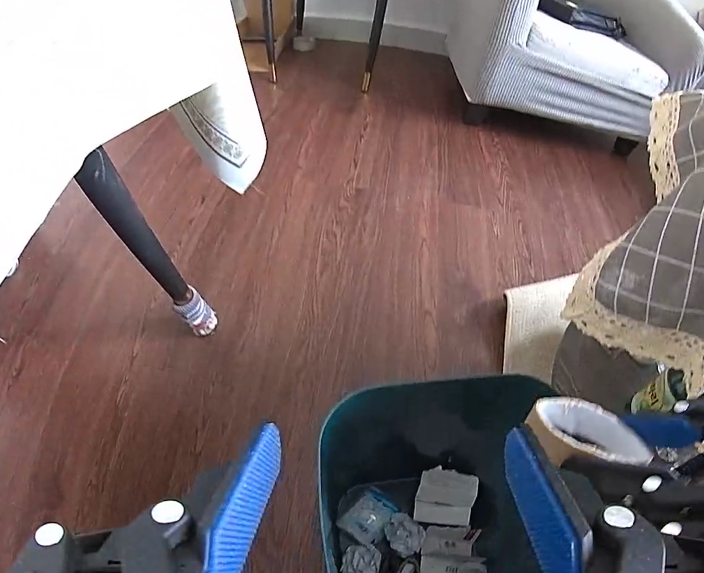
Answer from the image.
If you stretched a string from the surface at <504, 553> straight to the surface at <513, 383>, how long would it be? 25.3 cm
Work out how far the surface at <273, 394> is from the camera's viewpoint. 62.8 cm
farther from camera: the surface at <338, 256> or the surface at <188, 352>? the surface at <338, 256>
